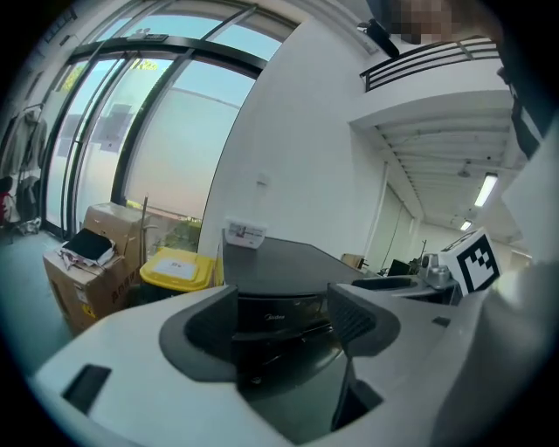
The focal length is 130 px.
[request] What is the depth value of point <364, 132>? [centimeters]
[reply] ~145.9 cm
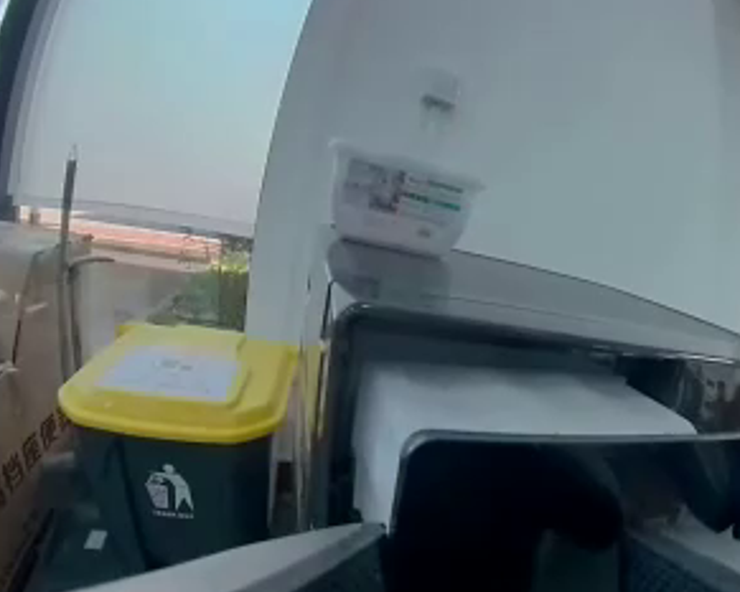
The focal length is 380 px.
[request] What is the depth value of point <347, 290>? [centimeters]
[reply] ~14.8 cm
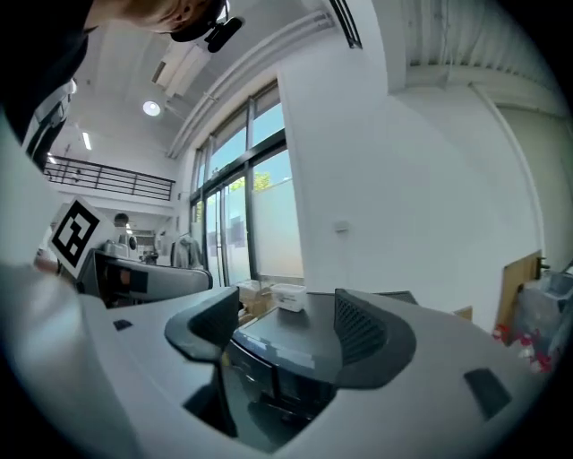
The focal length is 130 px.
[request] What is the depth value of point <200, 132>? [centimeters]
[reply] ~305.0 cm
